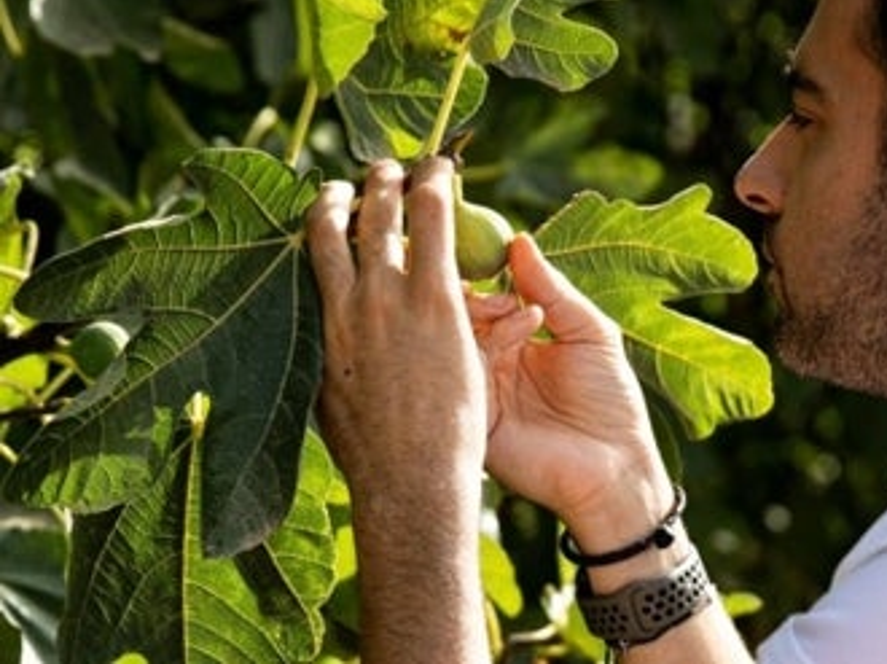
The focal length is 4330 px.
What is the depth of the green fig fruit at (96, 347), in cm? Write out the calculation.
Endpoints: (78, 371), (123, 326)
Actual size: about 2.5 cm
Apparent size = sqrt((123 - 78)^2 + (371 - 326)^2) = 64 px
Distance from the camera = focal length * actual size / apparent size = 4330 * 2.5 / 64 = 169.1 cm
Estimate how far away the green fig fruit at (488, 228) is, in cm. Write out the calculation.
Endpoints: (460, 176), (463, 278)
Actual size: about 3.8 cm
Apparent size = sqrt((463 - 460)^2 + (278 - 176)^2) = 102 px
Distance from the camera = focal length * actual size / apparent size = 4330 * 3.8 / 102 = 161.3 cm
